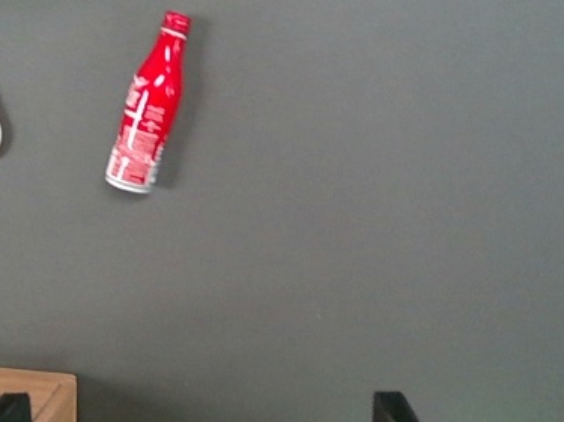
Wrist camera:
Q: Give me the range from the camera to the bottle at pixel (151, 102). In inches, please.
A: 23.2 in
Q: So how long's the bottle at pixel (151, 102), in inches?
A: 7.3 in
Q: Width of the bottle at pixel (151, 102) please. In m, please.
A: 0.050 m
